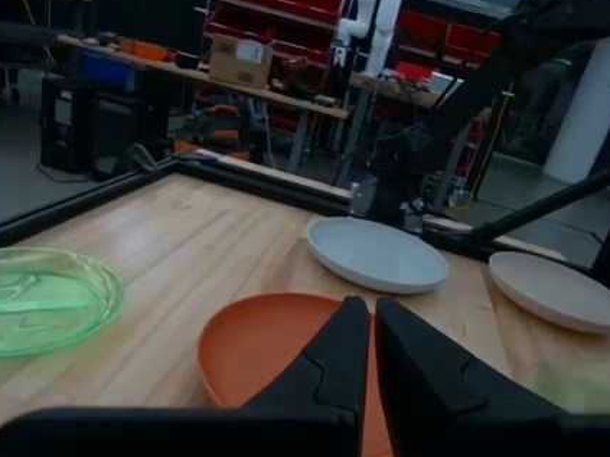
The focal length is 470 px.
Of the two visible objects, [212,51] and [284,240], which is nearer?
[284,240]

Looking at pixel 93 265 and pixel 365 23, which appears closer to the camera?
pixel 93 265

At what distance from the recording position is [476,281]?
26.72 inches

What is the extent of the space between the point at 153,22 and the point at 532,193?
350.6 centimetres

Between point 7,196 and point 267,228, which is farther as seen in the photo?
point 7,196

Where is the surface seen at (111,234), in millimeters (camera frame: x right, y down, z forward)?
(-230, 8, 571)

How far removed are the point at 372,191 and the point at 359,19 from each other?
2.048m

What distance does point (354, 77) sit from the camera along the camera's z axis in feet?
8.183

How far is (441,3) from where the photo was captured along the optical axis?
153.57 inches

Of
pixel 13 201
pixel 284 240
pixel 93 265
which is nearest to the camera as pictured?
pixel 93 265

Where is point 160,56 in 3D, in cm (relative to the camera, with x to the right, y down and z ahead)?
(-86.9, -103.7, 290.9)

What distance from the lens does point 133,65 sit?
2.855m

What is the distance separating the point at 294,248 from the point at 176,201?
0.203 meters

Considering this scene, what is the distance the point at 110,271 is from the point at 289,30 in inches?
134.41

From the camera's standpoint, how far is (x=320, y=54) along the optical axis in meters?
3.370

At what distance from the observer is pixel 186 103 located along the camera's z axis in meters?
3.401

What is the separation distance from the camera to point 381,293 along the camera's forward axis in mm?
577

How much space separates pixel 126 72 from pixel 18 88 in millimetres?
1464

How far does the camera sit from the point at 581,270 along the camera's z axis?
74.1 cm

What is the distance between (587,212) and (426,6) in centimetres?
235.0

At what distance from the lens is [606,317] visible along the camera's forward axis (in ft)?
1.987

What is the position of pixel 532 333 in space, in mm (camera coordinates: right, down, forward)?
(286, 132, 563)

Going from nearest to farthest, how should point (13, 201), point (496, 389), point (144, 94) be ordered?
point (496, 389), point (13, 201), point (144, 94)
